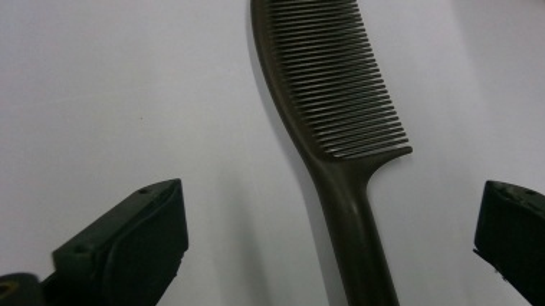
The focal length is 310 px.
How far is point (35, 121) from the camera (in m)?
0.128
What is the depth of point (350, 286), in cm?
11.9
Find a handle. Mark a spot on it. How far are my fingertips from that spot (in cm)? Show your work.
Where the fingertips would meet: pixel (329, 190), depth ≈ 11.2 cm
Handle: pixel (348, 213), depth ≈ 12.0 cm
Ahead = object depth - fingertip depth = 12.0 - 11.2 = 0.8 cm
Right of the fingertips ≈ 0.8 cm
Down from the fingertips ≈ 0.9 cm
Distance = sqrt(ahead^2 + right^2 + down^2) = sqrt(0.8^2 + 0.8^2 + 0.9^2) = 1.4 cm
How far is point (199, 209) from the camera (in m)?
0.128
